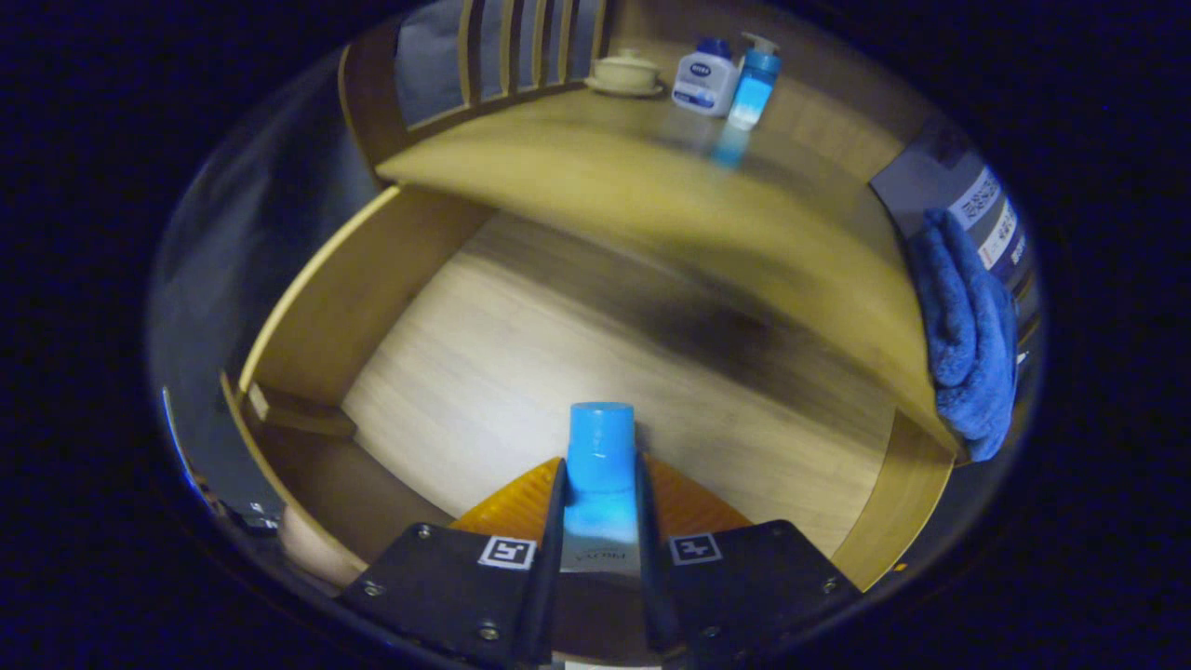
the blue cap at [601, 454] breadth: 3 centimetres
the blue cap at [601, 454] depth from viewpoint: 14 centimetres
